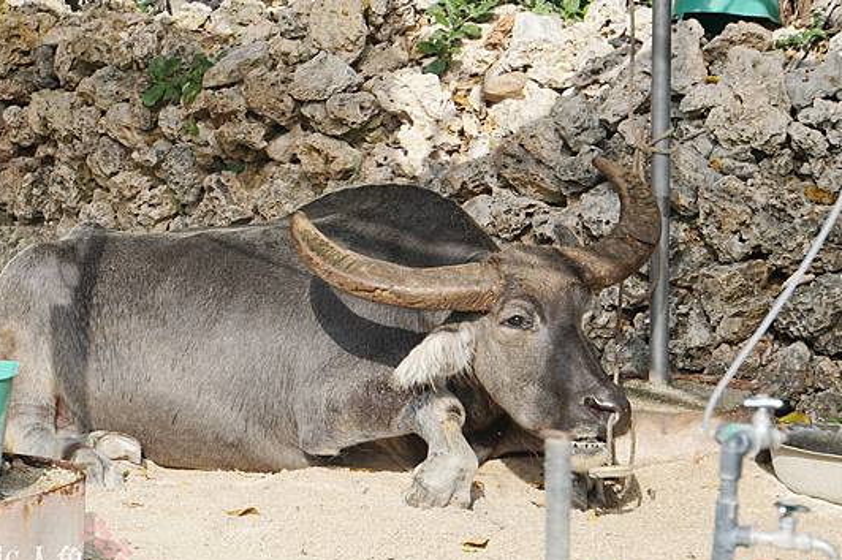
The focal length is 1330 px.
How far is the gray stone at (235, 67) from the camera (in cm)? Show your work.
Edge pixels: (205, 88), (265, 41)
True size ≈ 44.7 cm
Apparent size = √((265 - 205)² + (88 - 41)²) = 76 px
Depth = focal length · true size / apparent size = 1330 · 44.7 / 76 = 782.3 cm
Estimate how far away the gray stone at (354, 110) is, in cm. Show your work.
Edge pixels: (325, 109), (378, 109)
True size ≈ 29.5 cm
Apparent size = 378 - 325 = 53 px
Depth = focal length · true size / apparent size = 1330 · 29.5 / 53 = 740.3 cm
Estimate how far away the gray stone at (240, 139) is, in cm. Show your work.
Edge pixels: (213, 137), (267, 137)
True size ≈ 31.2 cm
Apparent size = 267 - 213 = 54 px
Depth = focal length · true size / apparent size = 1330 · 31.2 / 54 = 768.4 cm
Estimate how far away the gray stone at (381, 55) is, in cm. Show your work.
Edge pixels: (358, 68), (408, 49)
True size ≈ 29.9 cm
Apparent size = √((408 - 358)² + (68 - 49)²) = 53 px
Depth = focal length · true size / apparent size = 1330 · 29.9 / 53 = 750.3 cm
